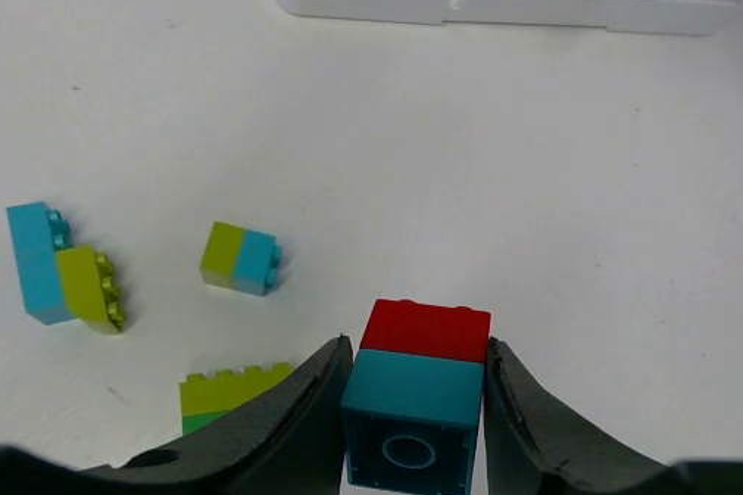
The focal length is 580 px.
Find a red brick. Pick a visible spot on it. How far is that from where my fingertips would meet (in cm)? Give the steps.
Where the fingertips would meet: pixel (416, 350), depth ≈ 14.9 cm
Red brick: pixel (428, 330), depth ≈ 14.4 cm
Ahead = object depth - fingertip depth = 14.4 - 14.9 = -0.5 cm
Right of the fingertips ≈ 0.3 cm
Down from the fingertips ≈ -0.6 cm
Straight-line distance = √(ahead² + right² + down²) = √((-0.5)² + 0.3² + (-0.6)²) = 0.8 cm
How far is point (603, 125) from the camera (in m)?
0.497
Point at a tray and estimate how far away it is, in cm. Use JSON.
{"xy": [500, 2], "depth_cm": 47.2}
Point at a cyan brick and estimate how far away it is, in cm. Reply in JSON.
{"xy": [414, 425], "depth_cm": 13.1}
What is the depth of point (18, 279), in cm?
33.9
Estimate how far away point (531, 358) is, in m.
0.415
